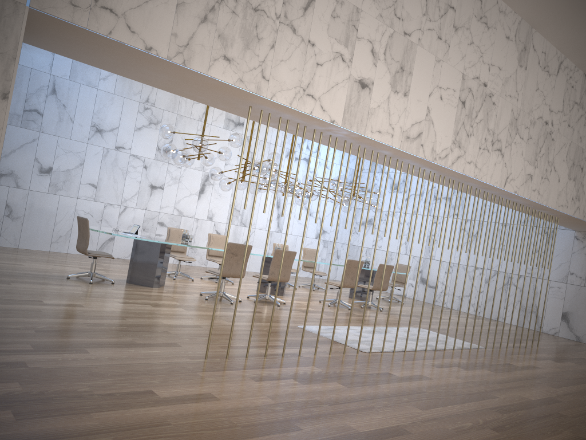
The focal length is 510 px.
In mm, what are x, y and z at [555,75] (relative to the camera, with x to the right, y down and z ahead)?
(4310, -2369, 8319)

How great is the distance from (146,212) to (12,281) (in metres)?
5.56

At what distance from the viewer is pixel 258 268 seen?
14.8m

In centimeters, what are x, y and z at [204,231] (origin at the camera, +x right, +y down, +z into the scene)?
(-237, 30, 1352)

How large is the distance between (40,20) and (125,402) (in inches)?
108

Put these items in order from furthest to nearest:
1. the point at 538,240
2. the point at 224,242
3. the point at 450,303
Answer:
the point at 450,303 → the point at 538,240 → the point at 224,242

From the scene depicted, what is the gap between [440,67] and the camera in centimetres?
630

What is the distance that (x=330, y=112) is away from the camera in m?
5.18

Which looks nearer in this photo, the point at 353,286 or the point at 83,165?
the point at 353,286

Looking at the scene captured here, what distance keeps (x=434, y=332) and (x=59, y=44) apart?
743cm

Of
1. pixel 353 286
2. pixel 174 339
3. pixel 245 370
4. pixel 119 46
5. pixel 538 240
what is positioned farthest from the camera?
pixel 538 240

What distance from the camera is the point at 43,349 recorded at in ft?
13.9

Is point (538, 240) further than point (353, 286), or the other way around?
point (538, 240)

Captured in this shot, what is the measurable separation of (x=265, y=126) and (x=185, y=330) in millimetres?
9514

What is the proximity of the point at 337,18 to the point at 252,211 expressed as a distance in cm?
214

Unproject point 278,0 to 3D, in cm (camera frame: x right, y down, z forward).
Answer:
(-13, -201, 464)

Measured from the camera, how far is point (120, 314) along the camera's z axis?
6.11m

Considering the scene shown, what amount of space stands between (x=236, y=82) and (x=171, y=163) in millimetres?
8707

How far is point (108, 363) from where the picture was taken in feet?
13.7

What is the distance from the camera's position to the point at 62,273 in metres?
8.42

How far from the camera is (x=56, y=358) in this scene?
4090mm

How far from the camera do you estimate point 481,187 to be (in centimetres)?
779

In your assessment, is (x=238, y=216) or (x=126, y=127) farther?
(x=238, y=216)
